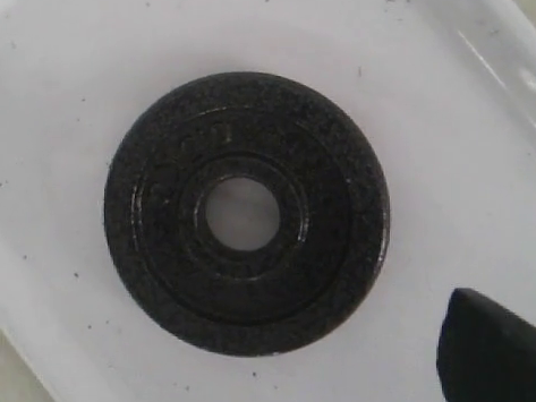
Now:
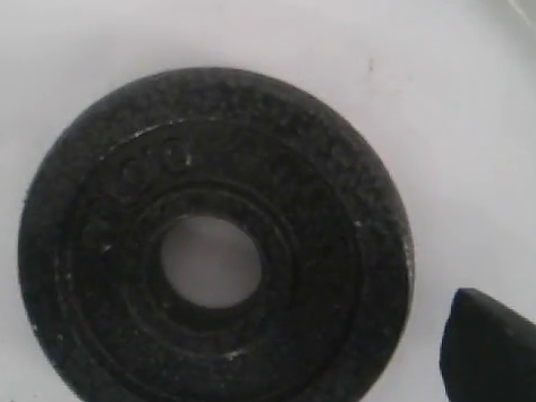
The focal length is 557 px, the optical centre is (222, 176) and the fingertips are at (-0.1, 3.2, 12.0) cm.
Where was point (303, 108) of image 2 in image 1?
[310, 99]
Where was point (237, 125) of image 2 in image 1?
[263, 111]
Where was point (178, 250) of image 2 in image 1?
[218, 207]
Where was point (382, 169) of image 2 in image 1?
[366, 142]
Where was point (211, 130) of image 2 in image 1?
[245, 116]
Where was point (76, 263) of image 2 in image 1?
[145, 213]
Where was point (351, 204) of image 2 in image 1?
[344, 166]
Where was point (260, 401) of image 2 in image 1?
[278, 314]
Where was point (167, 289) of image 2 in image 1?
[210, 233]
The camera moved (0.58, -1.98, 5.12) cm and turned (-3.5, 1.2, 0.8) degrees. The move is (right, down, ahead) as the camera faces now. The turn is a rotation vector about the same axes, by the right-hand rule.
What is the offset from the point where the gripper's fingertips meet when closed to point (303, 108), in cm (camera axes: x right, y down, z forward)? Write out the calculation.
Match in image 1: (310, 99)
Lens distortion: small
With the camera's turn undone = (310, 99) rotated by (3.5, -1.2, -0.8) degrees = (298, 63)
Parallax in y = 63 - 108 = -45 px
Pixels from centre = 63 - 176 = -113 px
Depth = (focal length * move down - pixels from centre * move ahead) / parallax = (557 * (-1.98) - (-113) * 5.12) / (-45) = (-1102.86 - (-578.56)) / (-45) = -524.3 / (-45) = 11.7 cm
Right of the camera = (x - centre x) * depth / focal length = (303 - 222) * 11.7 / 557 = 1.7 cm
Down from the camera = (y - centre y) * depth / focal length = (108 - 176) * 11.7 / 557 = -1.4 cm
From the fingertips = (right, down, depth) - fingertips = (1.7, -1.4, 11.7) - (-0.1, 3.2, 12.0) = (1.8, -4.6, -0.3) cm
If I closed now, would that point be between the fingertips? no
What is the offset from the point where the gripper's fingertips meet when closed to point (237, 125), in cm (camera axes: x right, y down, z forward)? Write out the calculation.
Match in image 1: (263, 111)
Lens distortion: small
With the camera's turn undone = (263, 111) rotated by (3.5, -1.2, -0.8) degrees = (250, 76)
Parallax in y = 76 - 125 = -49 px
Pixels from centre = 76 - 176 = -100 px
Depth = (focal length * move down - pixels from centre * move ahead) / parallax = (557 * (-1.98) - (-100) * 5.12) / (-49) = (-1102.86 - (-512)) / (-49) = -590.86 / (-49) = 12.1 cm
Right of the camera = (x - centre x) * depth / focal length = (237 - 222) * 12.1 / 557 = 0.3 cm
Down from the camera = (y - centre y) * depth / focal length = (125 - 176) * 12.1 / 557 = -1.1 cm
From the fingertips = (right, down, depth) - fingertips = (0.3, -1.1, 12.1) - (-0.1, 3.2, 12.0) = (0.4, -4.3, 0.1) cm
If I closed now, would that point be between the fingertips? no
